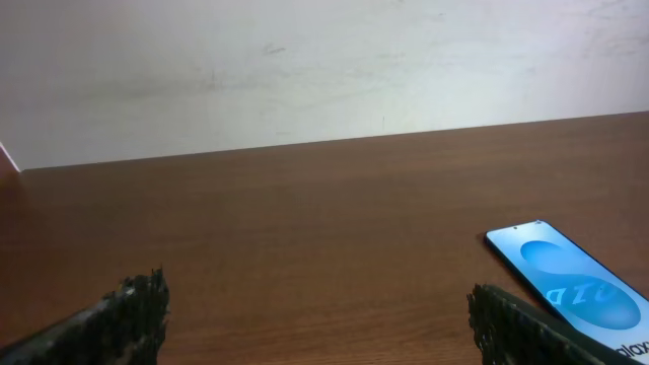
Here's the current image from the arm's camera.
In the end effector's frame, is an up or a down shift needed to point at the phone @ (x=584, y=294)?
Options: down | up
down
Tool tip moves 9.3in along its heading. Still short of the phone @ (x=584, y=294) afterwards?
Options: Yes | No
No
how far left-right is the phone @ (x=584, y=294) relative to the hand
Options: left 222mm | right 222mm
right 222mm
